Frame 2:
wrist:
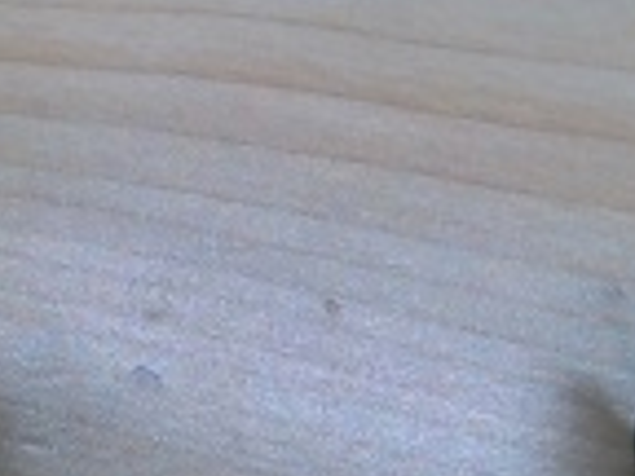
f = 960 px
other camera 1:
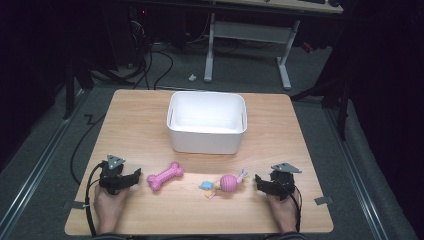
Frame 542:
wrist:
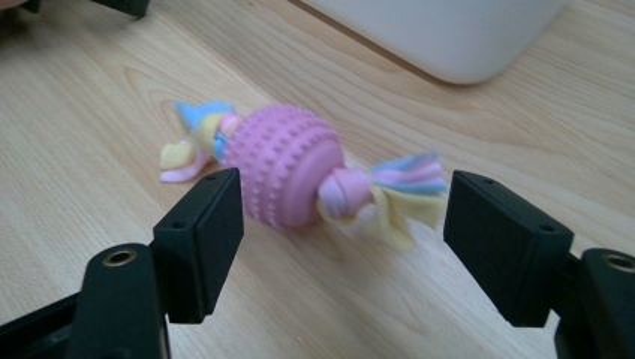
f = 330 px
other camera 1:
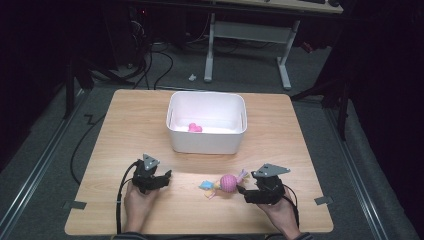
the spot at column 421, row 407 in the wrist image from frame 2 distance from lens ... 10.5 cm
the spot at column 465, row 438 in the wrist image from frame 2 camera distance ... 10.3 cm
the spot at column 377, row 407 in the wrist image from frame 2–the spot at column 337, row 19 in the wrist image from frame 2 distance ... 5.6 cm
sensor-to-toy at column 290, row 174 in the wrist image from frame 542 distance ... 12.8 cm
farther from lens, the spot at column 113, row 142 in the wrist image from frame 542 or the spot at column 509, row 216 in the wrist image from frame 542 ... the spot at column 113, row 142 in the wrist image from frame 542
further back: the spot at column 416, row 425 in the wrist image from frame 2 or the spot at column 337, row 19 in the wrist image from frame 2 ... the spot at column 337, row 19 in the wrist image from frame 2
